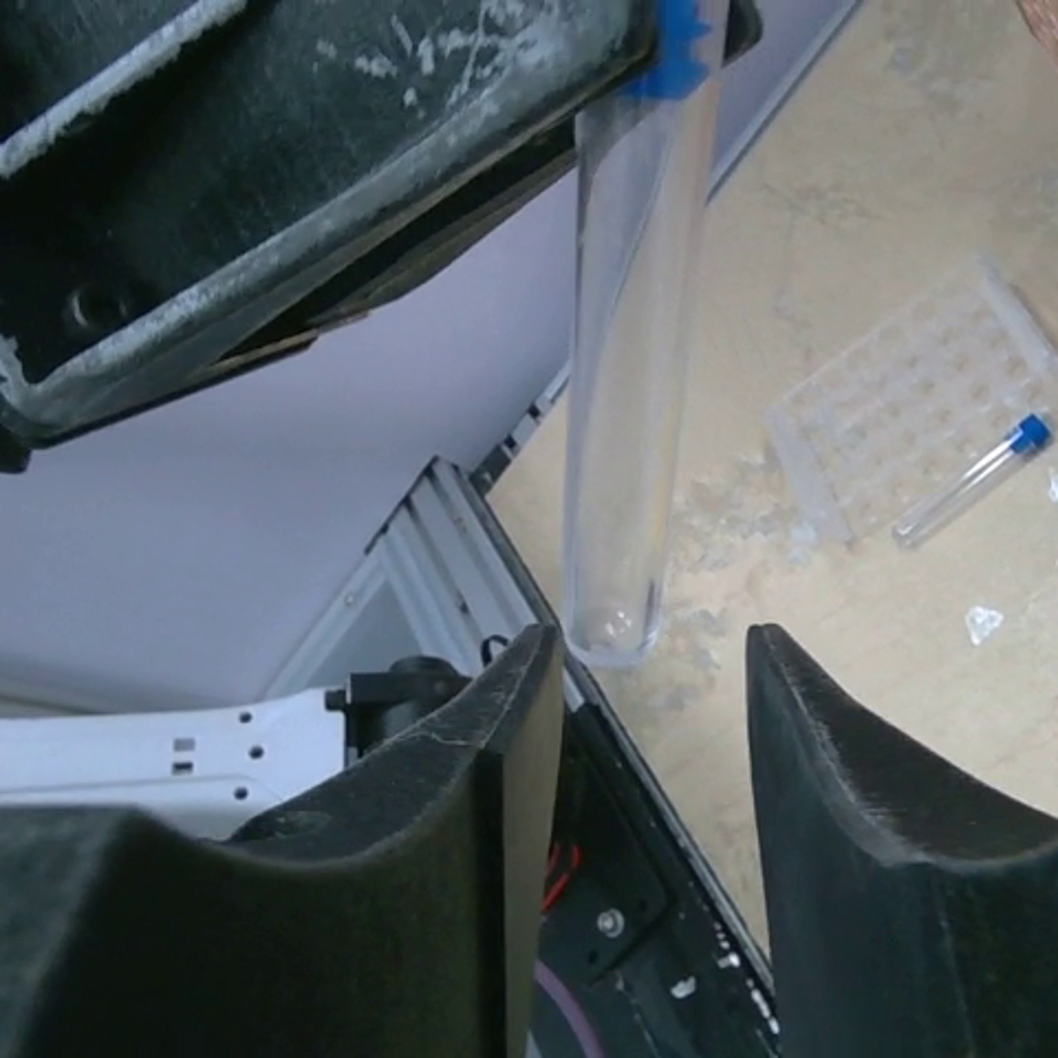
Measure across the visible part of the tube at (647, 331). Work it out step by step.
Real size ~ 1.2 cm
Edges: (573, 324), (690, 336)
Apparent size = sqrt((690 - 573)**2 + (336 - 324)**2) = 118 px
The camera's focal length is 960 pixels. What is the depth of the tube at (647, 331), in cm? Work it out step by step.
Distance from the camera = focal length * real size / apparent size = 960 * 1.2 / 118 = 9.8 cm
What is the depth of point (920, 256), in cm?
50.4
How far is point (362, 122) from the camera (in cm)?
9.0
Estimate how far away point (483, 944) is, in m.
0.076
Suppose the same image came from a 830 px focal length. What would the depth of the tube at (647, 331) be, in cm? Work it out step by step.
Distance from the camera = focal length * real size / apparent size = 830 * 1.2 / 118 = 8.4 cm
